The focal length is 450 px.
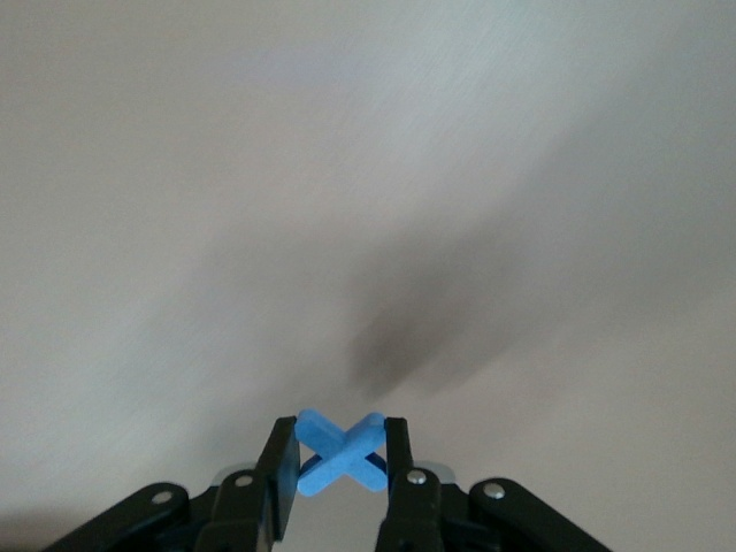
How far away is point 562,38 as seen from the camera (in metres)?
0.16

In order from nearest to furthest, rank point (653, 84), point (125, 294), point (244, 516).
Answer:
point (244, 516) < point (653, 84) < point (125, 294)

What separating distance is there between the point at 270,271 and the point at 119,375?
0.08 meters

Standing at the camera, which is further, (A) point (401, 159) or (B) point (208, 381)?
(B) point (208, 381)

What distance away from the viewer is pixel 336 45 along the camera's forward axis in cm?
16.5

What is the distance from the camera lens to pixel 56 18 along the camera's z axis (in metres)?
0.17

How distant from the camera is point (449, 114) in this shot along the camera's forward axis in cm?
16.9

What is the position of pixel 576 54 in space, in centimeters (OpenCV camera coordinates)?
(7.7, -8.3, 16.4)

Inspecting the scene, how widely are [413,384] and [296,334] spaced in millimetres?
54

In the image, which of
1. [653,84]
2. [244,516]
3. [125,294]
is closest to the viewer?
[244,516]

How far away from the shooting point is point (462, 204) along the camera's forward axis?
0.18 m

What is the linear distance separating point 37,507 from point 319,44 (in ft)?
0.79

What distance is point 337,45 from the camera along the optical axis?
0.17m

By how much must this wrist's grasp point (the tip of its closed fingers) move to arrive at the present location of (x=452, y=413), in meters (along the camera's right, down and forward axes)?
(0.046, -0.001, 0.029)

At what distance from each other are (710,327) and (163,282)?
0.23 m

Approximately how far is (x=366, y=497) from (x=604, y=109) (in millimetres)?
189

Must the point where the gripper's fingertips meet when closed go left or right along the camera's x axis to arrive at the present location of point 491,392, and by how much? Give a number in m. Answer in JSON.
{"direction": "right", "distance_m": 0.063}

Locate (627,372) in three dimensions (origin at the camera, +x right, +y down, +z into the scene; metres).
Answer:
(0.109, 0.040, 0.187)

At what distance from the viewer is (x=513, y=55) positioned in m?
0.17

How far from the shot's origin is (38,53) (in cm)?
17.1

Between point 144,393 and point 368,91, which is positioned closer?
point 368,91

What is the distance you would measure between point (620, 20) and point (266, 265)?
0.536ft

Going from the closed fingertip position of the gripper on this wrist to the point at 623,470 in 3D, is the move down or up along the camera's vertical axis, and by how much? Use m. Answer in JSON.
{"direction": "down", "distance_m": 0.026}

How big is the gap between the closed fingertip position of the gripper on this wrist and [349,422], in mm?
31

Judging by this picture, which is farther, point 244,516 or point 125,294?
point 125,294

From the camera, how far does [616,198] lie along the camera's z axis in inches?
6.84

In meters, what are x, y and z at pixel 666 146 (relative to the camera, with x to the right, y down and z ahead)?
(0.114, -0.051, 0.170)
